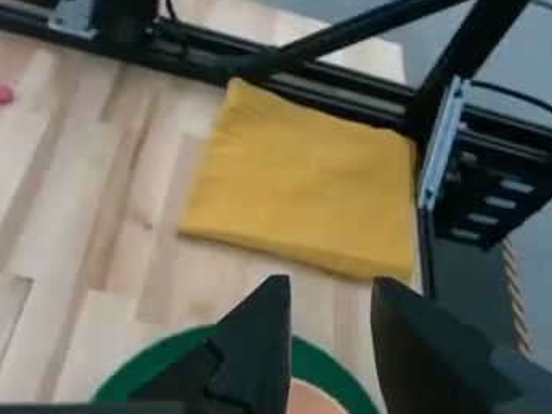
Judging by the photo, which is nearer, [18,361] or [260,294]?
[260,294]

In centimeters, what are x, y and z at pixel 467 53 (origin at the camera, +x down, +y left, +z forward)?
(-16.2, -20.3, 54.4)

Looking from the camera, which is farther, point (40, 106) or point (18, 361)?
point (40, 106)

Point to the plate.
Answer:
(145,376)

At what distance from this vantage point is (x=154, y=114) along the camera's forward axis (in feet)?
1.985

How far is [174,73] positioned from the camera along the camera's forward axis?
24.86 inches

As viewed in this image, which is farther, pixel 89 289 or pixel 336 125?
pixel 336 125

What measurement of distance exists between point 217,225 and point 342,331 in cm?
16.5

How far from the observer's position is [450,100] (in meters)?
0.588

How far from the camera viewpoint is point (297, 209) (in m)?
0.567

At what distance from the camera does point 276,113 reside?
2.036 feet

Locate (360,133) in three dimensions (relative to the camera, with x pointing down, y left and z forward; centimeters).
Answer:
(-9.0, -10.4, 64.0)

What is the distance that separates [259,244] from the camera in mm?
533

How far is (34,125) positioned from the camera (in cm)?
55.0

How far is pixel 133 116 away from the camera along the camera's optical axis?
59.5 cm

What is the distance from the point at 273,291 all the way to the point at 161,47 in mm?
575

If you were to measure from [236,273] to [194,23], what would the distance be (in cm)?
36.8

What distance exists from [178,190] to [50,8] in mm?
267
